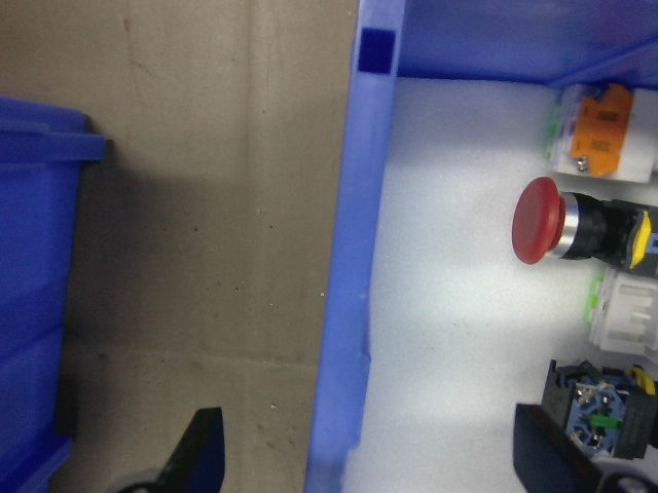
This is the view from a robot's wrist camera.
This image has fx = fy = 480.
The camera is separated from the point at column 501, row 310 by 253mm.
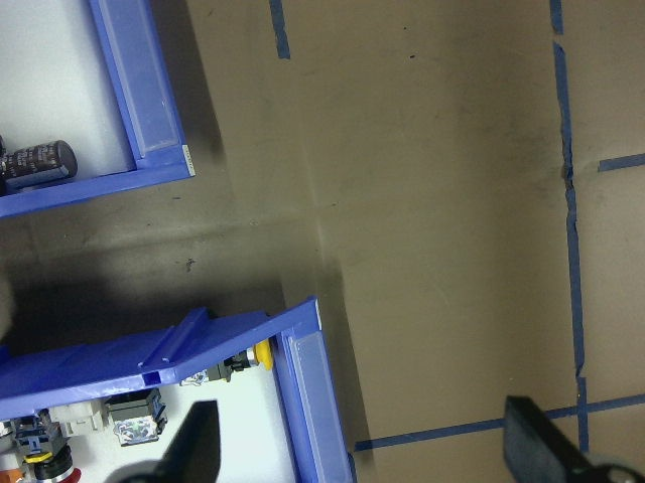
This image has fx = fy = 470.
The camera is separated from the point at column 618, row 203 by 431mm.
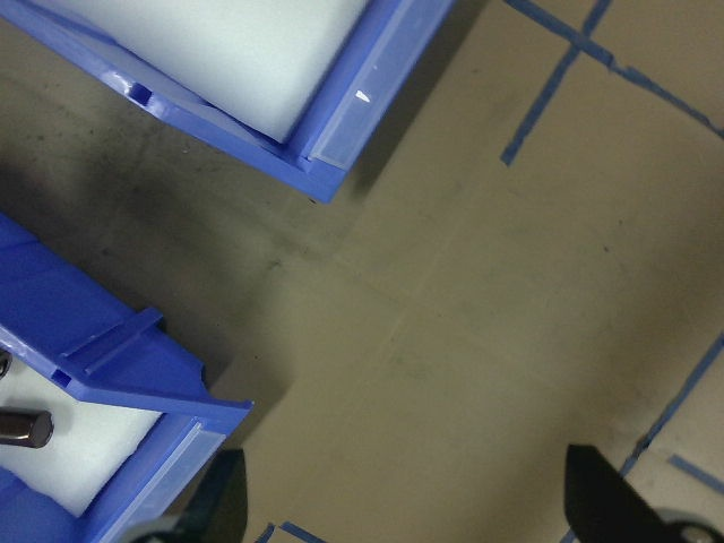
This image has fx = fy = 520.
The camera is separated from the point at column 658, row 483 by 464mm.
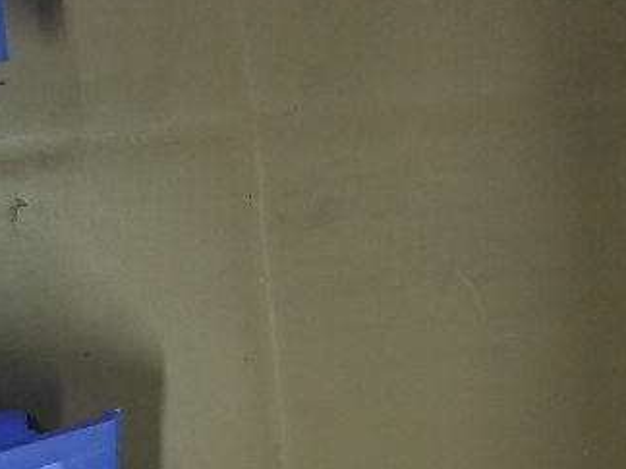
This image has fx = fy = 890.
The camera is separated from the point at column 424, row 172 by 457mm.
